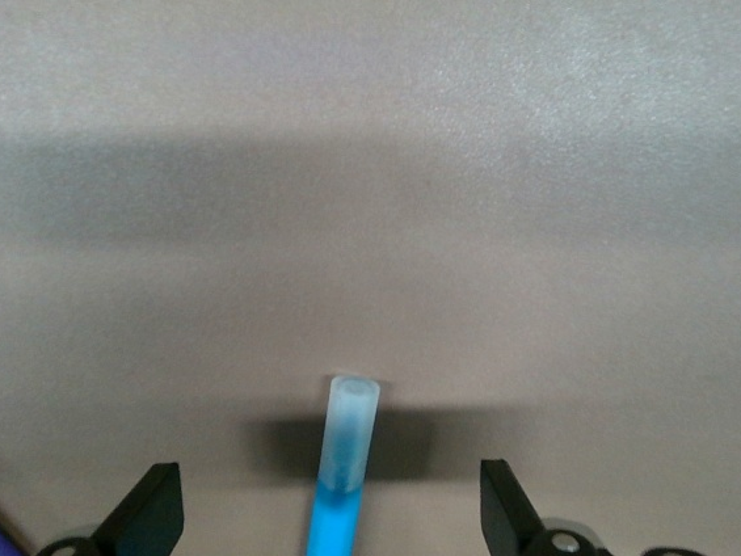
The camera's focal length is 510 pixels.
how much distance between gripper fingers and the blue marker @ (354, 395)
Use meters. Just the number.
0.027
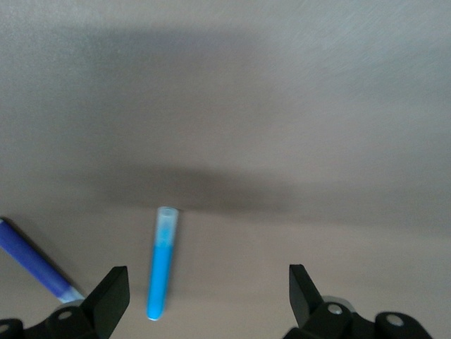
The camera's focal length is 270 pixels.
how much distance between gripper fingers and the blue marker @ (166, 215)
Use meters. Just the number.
0.083
